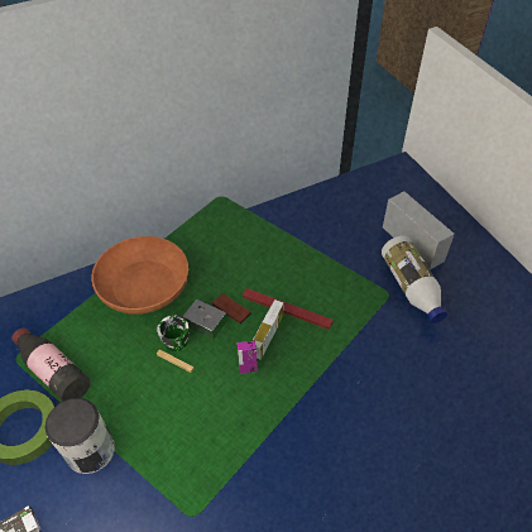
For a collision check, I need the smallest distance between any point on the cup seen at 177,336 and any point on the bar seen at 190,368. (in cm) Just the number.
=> 0.9
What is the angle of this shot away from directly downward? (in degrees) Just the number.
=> 41
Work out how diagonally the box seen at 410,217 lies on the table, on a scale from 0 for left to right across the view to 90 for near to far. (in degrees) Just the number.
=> 57
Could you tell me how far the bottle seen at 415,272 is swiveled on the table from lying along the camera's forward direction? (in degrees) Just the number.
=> 17
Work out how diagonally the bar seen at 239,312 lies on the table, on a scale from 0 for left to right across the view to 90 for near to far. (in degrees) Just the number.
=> 40
